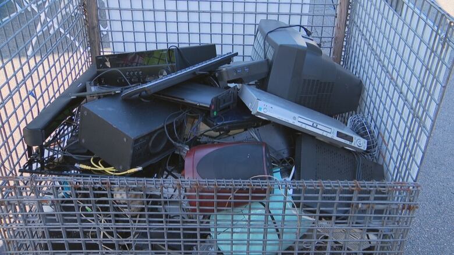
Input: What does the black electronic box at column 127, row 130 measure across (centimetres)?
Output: ~20.8 cm
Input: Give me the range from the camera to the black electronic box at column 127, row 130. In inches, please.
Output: ~72.3 in
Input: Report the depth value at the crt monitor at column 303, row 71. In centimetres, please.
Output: ~215.9 cm
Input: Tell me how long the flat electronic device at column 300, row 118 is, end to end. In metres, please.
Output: ~0.439 m
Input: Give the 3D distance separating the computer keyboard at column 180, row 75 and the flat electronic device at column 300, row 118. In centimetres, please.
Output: ~40.2 cm
